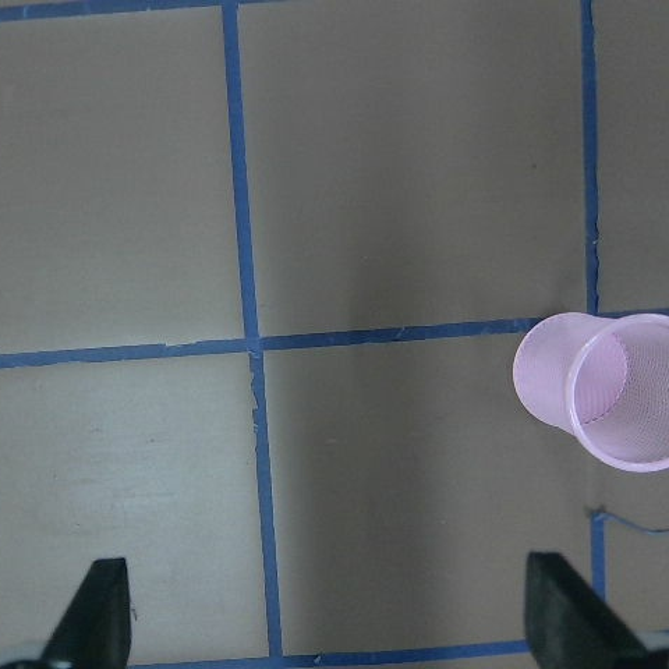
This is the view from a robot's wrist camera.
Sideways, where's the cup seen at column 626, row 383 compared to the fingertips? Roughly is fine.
236 mm to the right to line up with the cup seen at column 626, row 383.

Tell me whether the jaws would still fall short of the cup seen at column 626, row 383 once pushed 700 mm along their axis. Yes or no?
No

